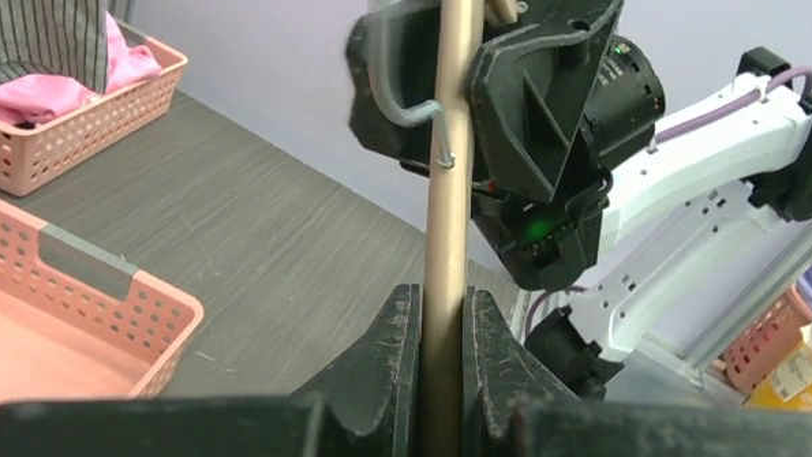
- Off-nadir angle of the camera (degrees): 58
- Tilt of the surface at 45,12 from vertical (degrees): 12
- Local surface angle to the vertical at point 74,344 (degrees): 86
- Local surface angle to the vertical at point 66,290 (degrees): 7
